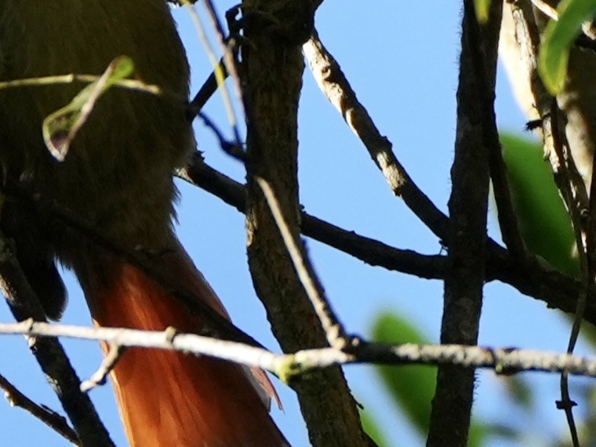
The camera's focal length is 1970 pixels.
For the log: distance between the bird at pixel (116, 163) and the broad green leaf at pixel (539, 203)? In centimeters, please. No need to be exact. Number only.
10

